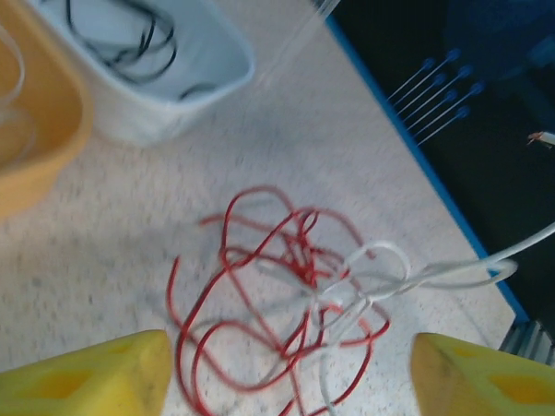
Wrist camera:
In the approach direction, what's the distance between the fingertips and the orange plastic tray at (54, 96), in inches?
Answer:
5.7 in
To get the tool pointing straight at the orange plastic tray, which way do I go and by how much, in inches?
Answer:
left 5.4 in and up 1.7 in
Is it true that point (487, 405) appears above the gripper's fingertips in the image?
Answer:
no
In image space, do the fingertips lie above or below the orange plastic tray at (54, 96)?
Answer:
below
